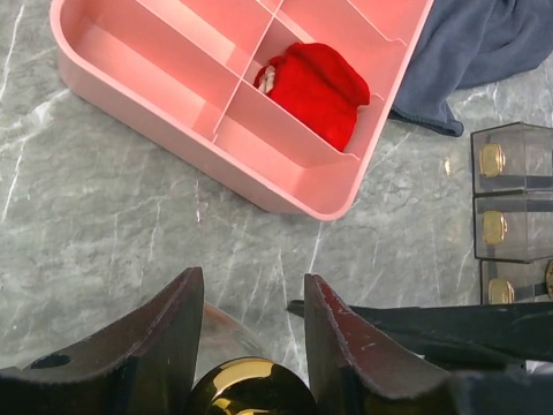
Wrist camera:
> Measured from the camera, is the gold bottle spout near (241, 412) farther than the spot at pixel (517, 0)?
nope
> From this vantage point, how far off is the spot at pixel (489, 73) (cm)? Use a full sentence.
The distance from the camera to the spot at pixel (489, 73) is 57.0 centimetres.
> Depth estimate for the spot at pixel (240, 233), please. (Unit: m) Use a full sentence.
Along the camera's viewing axis, the spot at pixel (240, 233) is 0.395 metres out.
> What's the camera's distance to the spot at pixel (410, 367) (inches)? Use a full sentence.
The spot at pixel (410, 367) sits 2.9 inches from the camera.
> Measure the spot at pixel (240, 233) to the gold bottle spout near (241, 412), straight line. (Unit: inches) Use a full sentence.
The distance from the spot at pixel (240, 233) to the gold bottle spout near (241, 412) is 11.4 inches.
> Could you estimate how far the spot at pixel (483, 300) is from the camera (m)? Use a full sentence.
Measured from the camera, the spot at pixel (483, 300) is 0.554 metres away.
